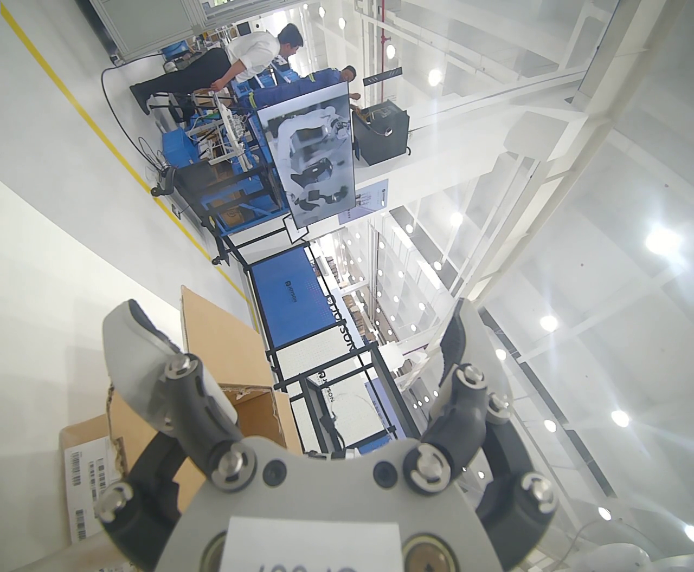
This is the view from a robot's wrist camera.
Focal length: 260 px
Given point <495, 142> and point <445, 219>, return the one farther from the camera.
point <445, 219>
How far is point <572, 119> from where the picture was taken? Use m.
3.56 m
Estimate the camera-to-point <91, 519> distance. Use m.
0.22 m
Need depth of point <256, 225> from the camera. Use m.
3.53 m
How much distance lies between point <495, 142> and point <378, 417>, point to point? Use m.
4.58 m
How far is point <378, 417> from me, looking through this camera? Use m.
3.01 m
